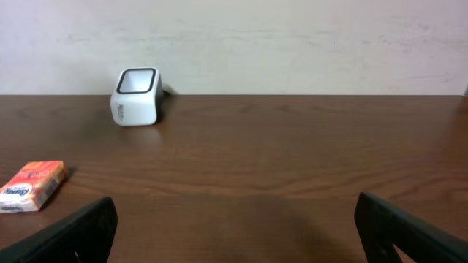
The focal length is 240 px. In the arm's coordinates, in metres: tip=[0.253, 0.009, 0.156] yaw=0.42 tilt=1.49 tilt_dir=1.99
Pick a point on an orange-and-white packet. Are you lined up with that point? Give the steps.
Orange-and-white packet: pixel (26, 192)
Going straight down, the gripper lands: below the image
Offset right in the image ≈ -0.260 m
Offset up in the image ≈ 0.150 m
Image right, in the arm's axes = (cos(yaw), sin(yaw)) = (cos(0.42), sin(0.42)) = (0.913, 0.408)
Image up, in the arm's axes = (-sin(yaw), cos(yaw)) = (-0.408, 0.913)
Move = offset right × image right + offset up × image up = -0.260 × (0.913, 0.408) + 0.150 × (-0.408, 0.913) = (-0.299, 0.031) m
New position = tip + move = (0.253, 0.009) + (-0.299, 0.031) = (-0.046, 0.040) m
Length of the move = √((-0.299)² + 0.031²) = 0.301 m
Lined up (within 0.02 m)? 0.301 ≥ 0.02, so no
